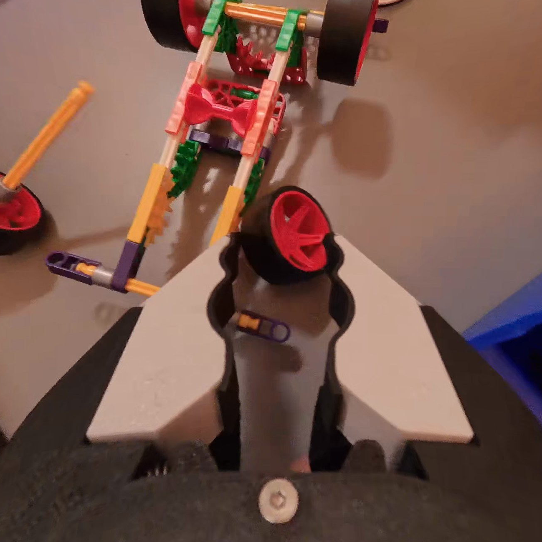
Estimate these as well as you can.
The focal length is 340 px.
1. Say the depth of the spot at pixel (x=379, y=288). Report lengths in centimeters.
9.9 cm.
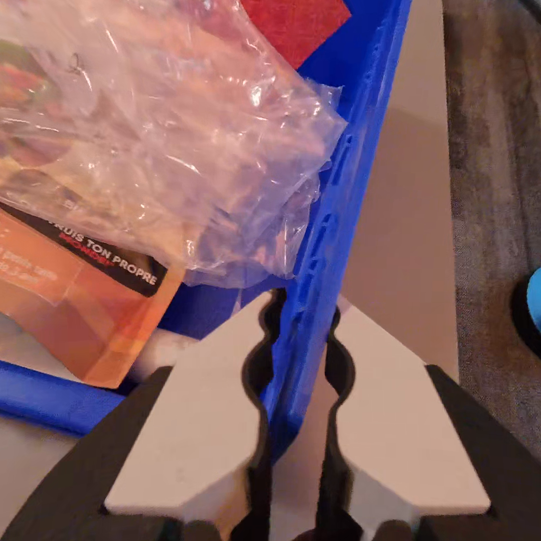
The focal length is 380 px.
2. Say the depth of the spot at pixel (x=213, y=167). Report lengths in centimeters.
19.5 cm.
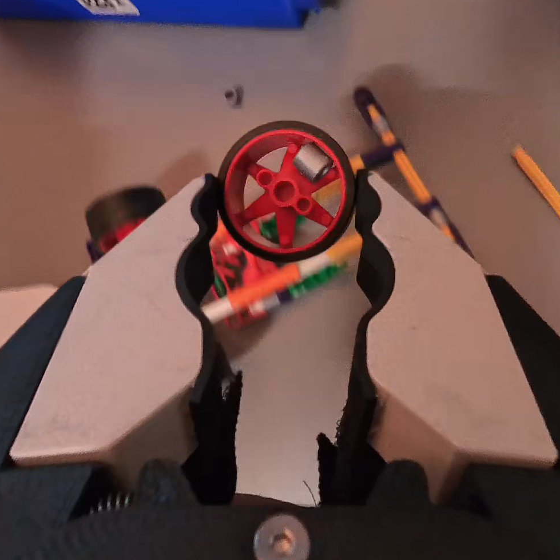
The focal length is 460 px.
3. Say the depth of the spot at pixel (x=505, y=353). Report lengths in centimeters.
7.8 cm.
